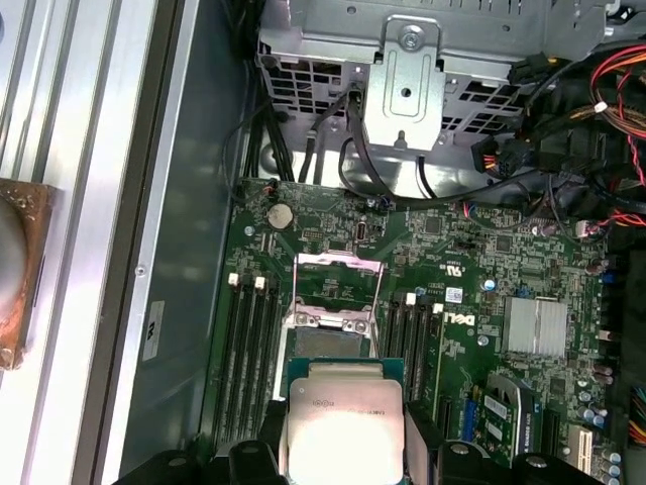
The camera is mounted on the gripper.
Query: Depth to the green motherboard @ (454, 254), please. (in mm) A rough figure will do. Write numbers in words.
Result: three hundred twenty millimetres
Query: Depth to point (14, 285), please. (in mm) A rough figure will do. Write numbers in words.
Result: three hundred twenty-two millimetres
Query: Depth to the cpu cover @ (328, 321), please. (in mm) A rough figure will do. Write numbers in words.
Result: three hundred nine millimetres
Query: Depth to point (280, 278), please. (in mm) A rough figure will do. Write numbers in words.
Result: three hundred nineteen millimetres
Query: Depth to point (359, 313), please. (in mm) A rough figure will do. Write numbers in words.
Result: three hundred nine millimetres
